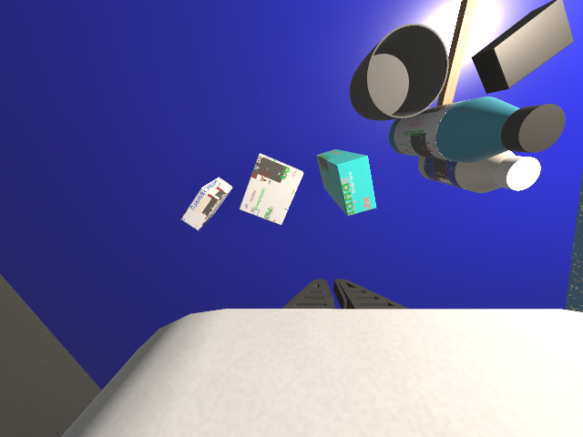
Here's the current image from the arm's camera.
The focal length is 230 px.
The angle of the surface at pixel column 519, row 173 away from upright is 90 deg.
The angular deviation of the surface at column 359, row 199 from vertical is 90 deg.
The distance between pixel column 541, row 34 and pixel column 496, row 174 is 18.1 centimeters.
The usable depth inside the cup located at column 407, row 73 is 6.6 centimeters.
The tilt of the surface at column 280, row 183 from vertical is 90 deg.
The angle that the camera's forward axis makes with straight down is 19 deg.
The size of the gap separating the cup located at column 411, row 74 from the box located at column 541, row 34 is 7.7 centimeters.
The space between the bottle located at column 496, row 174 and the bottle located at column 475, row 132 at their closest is 0.5 centimeters.
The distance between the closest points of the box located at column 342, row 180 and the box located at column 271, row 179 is 2.3 centimeters.
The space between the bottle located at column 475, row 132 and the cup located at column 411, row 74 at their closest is 0.6 centimeters.
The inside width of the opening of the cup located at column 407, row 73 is 7.6 centimeters.
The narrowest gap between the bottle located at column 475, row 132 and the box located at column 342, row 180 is 7.3 centimeters.
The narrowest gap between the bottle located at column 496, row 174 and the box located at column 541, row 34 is 7.1 centimeters.
